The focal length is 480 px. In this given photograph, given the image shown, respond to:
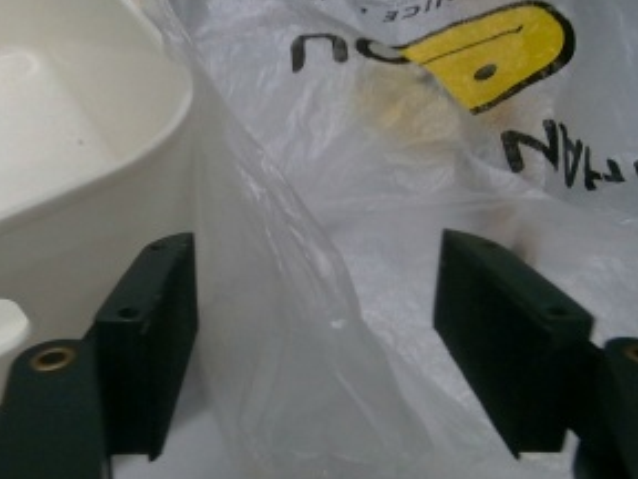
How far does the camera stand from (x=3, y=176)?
0.739 feet

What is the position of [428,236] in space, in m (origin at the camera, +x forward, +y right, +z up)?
(0.221, 0.048, 0.001)

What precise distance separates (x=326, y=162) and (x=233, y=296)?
9.0 centimetres

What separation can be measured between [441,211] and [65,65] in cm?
22.0

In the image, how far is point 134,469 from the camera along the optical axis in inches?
5.80

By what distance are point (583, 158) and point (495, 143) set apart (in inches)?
1.86

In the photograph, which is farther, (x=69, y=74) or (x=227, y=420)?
(x=69, y=74)

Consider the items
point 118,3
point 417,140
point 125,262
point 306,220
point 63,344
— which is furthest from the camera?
point 417,140

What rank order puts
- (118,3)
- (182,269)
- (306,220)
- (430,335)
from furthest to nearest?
(306,220), (430,335), (118,3), (182,269)

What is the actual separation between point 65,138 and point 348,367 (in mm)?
193

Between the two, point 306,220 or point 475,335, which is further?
point 306,220

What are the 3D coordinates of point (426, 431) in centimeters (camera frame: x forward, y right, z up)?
(16.6, 3.5, -6.4)

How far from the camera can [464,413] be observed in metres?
0.171

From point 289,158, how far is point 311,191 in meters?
0.028

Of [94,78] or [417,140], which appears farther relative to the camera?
[417,140]

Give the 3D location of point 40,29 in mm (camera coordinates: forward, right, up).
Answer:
(274, -169, 128)

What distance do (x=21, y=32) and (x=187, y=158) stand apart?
252mm

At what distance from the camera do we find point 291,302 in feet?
0.629

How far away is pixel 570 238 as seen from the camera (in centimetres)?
22.8

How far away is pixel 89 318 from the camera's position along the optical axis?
0.363 feet

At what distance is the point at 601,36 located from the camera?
1.167 feet

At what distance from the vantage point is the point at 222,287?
19.3cm

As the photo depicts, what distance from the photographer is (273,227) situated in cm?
21.1
